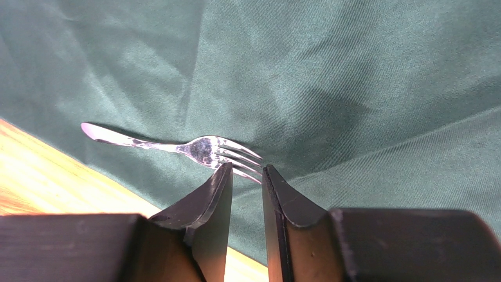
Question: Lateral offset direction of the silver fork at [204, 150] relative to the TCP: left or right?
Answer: left

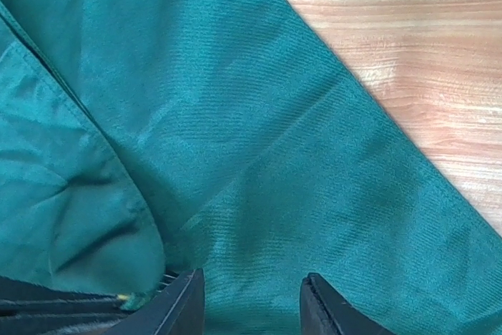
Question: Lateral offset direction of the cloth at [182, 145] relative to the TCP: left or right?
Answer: left

